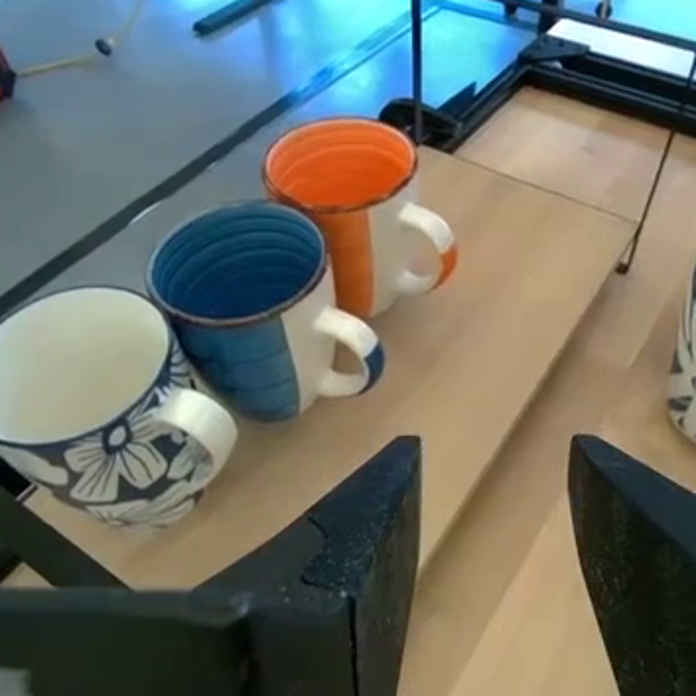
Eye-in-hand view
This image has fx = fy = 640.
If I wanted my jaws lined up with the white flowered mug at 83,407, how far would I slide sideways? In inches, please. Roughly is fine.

Left by 6 inches.

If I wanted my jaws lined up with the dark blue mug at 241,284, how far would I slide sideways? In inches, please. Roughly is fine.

Left by 5 inches.

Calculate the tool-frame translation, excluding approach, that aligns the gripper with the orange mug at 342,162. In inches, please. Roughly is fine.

Shift 3 inches to the left and 1 inch up.

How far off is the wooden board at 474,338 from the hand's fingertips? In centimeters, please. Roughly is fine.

30 centimeters.

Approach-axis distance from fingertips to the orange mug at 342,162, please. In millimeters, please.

303 millimeters.

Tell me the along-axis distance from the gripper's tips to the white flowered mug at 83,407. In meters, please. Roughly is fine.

0.15 meters.

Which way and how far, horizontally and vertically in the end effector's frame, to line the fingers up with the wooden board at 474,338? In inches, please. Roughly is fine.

Right by 1 inch; down by 3 inches.

